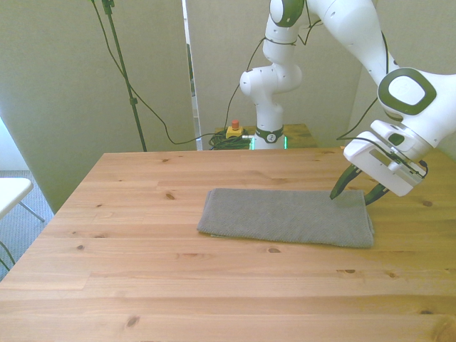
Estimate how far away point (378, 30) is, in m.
0.68
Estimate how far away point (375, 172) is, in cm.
63.3
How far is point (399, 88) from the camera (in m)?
0.58
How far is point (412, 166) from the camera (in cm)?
63.0
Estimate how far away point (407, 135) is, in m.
0.58
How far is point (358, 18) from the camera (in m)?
0.64
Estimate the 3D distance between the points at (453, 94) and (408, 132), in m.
0.10
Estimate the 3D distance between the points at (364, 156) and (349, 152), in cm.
3.2
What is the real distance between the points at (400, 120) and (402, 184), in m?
0.17
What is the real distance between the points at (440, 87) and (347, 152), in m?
0.21
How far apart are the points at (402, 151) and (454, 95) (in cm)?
13.5
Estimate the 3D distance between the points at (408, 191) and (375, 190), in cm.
7.2
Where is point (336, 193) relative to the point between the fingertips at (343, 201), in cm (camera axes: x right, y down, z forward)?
-2.9, -2.3, -2.8
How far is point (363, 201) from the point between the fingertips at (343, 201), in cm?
4.9
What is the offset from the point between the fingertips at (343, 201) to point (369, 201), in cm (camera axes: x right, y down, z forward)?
5.8, -0.3, -1.2
